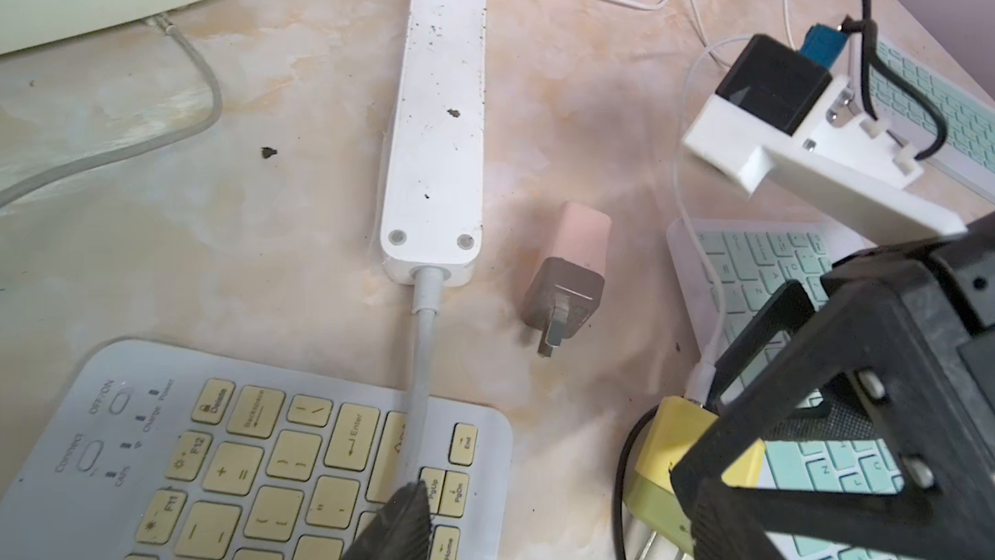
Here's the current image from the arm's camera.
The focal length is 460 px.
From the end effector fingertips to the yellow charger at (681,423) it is 0.102 metres.
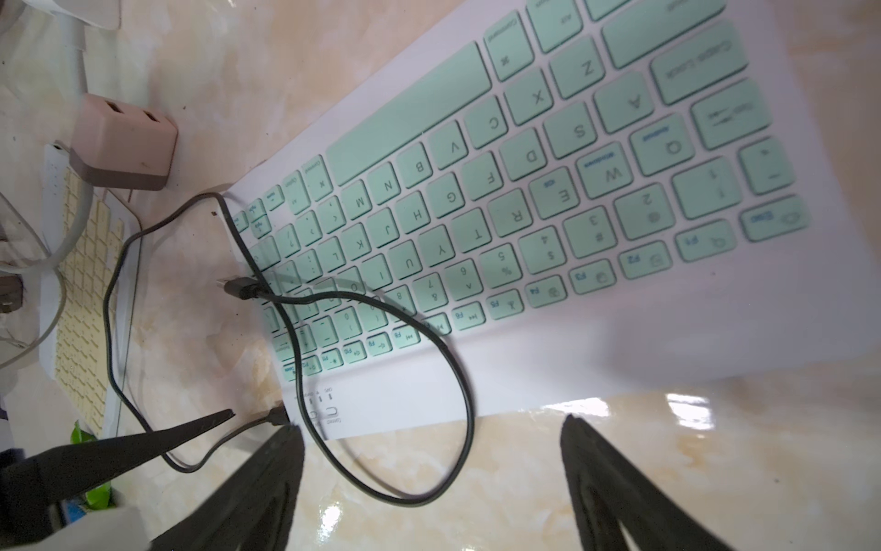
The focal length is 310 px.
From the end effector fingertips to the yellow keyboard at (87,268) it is 0.369 metres.
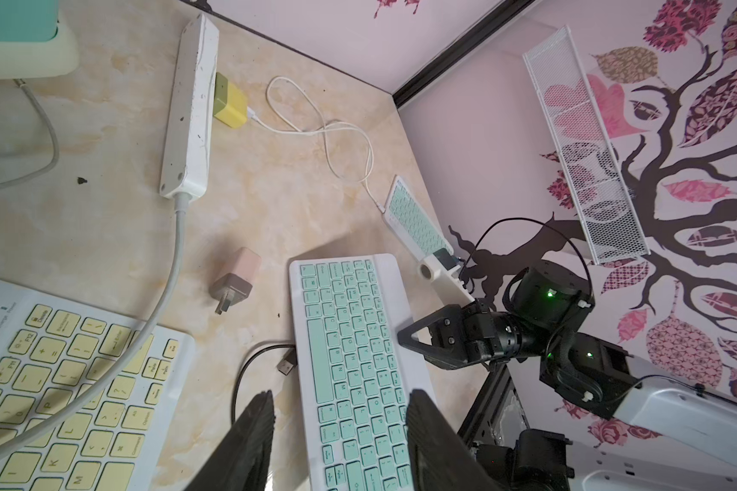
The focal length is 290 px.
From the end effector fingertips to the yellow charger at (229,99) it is 0.351 metres.
